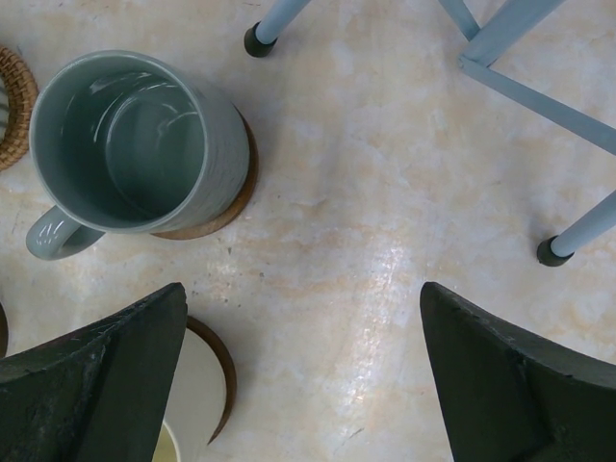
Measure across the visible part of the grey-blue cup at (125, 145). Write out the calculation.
Physical size ≈ 8.9 cm
Opposite edges: (103, 51), (147, 233)
Size in pixels = sqrt((147 - 103)^2 + (233 - 51)^2) = 187 px
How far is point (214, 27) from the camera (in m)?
0.293
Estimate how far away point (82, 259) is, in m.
0.306
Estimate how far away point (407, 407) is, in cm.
31.0
